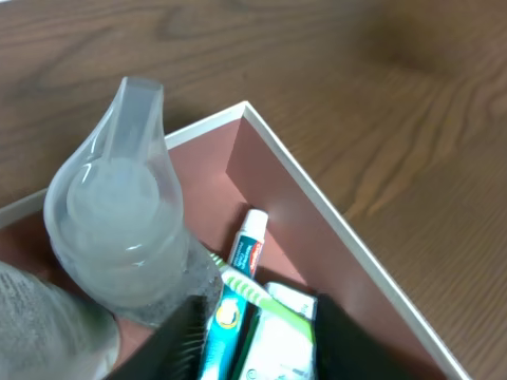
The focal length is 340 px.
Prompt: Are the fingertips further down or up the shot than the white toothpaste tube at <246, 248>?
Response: down

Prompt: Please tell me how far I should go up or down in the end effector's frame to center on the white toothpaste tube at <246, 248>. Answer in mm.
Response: 69 down

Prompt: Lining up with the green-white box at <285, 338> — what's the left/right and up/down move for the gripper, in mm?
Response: 22 to the right; 101 down

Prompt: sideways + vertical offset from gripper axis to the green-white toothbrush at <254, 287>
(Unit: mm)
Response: 2 to the right; 79 down

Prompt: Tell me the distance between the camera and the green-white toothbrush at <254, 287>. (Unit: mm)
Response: 218

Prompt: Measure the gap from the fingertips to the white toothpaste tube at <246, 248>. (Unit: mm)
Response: 144

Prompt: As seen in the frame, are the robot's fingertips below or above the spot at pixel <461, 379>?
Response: above

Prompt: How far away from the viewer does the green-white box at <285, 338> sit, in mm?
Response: 209

